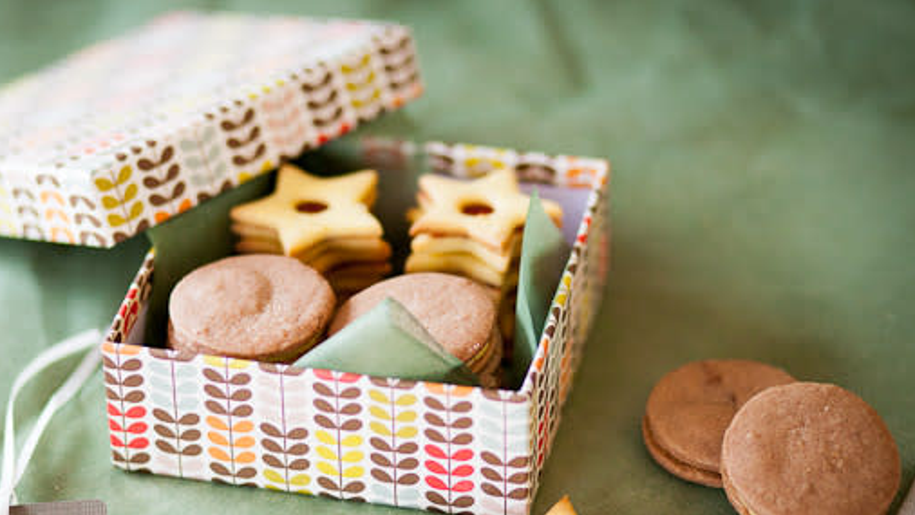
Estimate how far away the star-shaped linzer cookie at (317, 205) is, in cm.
69.3
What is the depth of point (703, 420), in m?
0.633
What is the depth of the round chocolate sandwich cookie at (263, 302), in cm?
62.7
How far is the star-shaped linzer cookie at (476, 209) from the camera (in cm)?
68.3
